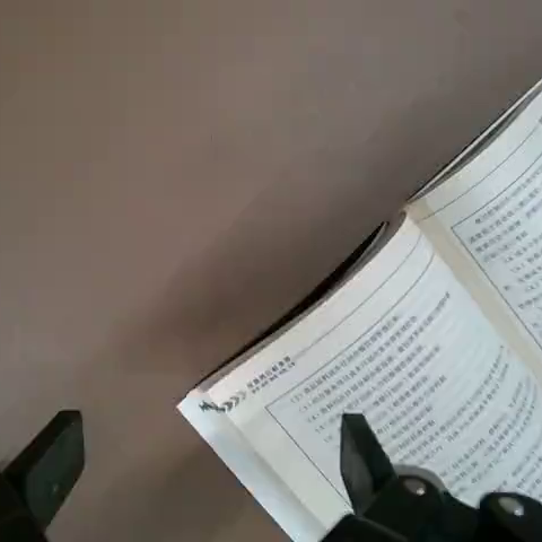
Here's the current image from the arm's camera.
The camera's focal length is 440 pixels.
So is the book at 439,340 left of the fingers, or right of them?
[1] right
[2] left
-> 1
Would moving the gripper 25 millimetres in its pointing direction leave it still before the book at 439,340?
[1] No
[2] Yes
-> 2
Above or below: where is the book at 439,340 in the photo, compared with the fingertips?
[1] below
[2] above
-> 2
